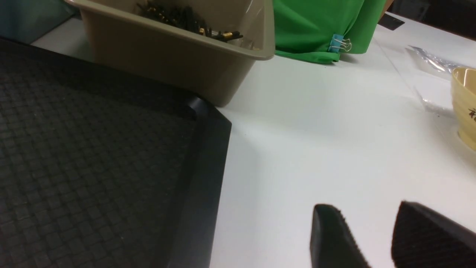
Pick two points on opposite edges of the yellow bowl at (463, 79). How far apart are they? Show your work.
Real size ≈ 12.7 cm
Opposite edges: (463, 67), (463, 141)
Size in the image = 141 - 67 = 74 px
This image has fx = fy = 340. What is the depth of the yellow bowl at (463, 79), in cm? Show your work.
Depth = focal length · real size / size in the image = 340 · 12.7 / 74 = 58.4 cm
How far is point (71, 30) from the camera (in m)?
0.483
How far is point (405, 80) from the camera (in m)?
0.718
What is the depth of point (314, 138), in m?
0.442
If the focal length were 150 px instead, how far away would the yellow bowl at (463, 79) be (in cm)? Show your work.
Depth = focal length · real size / size in the image = 150 · 12.7 / 74 = 25.7 cm
